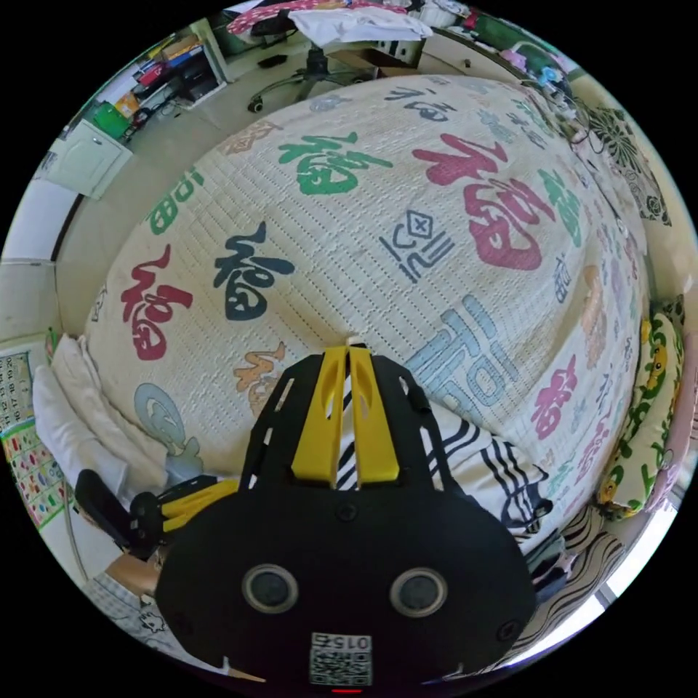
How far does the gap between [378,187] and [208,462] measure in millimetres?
336

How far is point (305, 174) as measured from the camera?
0.15 meters

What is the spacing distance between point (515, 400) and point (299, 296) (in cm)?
26.2

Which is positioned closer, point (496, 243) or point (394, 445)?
point (394, 445)

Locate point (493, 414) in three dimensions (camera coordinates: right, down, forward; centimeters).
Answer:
(16.4, 6.6, 19.3)

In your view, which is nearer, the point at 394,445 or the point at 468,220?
the point at 394,445

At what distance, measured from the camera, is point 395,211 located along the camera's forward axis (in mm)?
160

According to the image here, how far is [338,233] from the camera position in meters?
0.16

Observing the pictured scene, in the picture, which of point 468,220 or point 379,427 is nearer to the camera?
point 379,427

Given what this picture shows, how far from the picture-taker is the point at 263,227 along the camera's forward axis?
155 millimetres

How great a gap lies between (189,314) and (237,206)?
4.51 inches

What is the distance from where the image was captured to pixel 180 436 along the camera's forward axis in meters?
0.17

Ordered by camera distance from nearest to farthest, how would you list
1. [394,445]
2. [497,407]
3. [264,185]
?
[394,445] < [264,185] < [497,407]

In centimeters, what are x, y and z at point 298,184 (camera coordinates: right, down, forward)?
(-4.9, -16.4, 15.1)

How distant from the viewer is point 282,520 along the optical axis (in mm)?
42

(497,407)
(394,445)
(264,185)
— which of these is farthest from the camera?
(497,407)

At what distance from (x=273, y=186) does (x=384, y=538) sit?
0.25m

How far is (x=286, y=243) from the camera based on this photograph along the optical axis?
6.23 inches

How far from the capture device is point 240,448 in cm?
17.7

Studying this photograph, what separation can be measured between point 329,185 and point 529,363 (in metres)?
0.29

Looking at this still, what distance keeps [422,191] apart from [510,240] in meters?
0.12

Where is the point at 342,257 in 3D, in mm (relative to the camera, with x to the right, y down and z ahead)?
(-6, -85, 163)

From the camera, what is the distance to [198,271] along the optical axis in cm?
15.5
